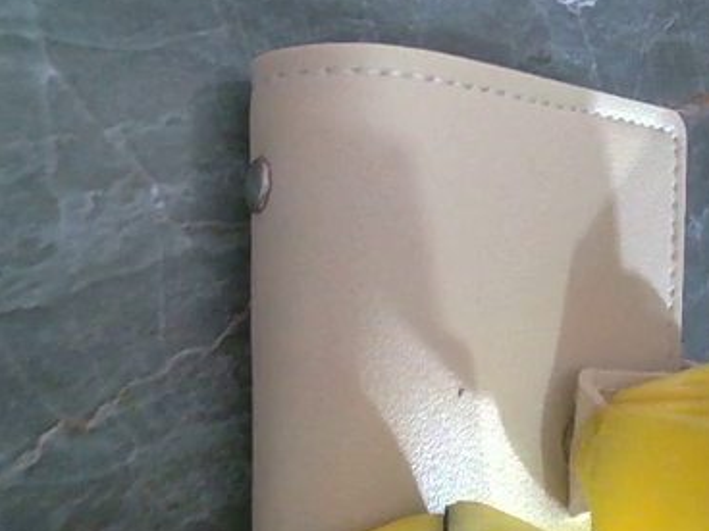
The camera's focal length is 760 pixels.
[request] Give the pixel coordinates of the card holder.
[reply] (x=459, y=268)
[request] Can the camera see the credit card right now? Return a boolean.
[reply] false
